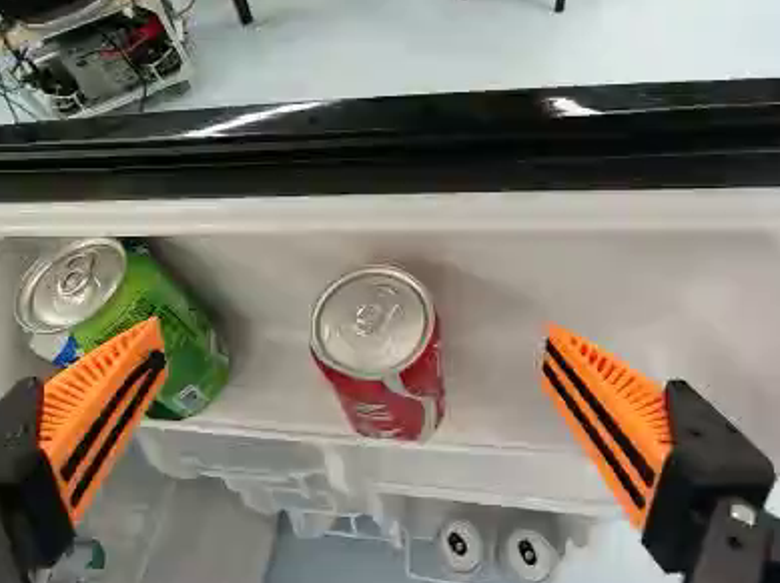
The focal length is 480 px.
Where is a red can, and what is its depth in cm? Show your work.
Location: (373, 323)
Endpoints: (316, 360), (438, 349)
Size in pixels = sqrt((438 - 316)^2 + (360 - 349)^2) = 122 px
Physical size: about 5.0 cm
Depth = focal length * physical size / size in pixels = 480 * 5.0 / 122 = 19.7 cm
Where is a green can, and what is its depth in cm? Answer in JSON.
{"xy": [89, 289], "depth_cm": 21.8}
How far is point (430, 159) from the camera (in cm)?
17.1
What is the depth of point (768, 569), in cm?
9.8
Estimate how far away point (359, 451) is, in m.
0.345
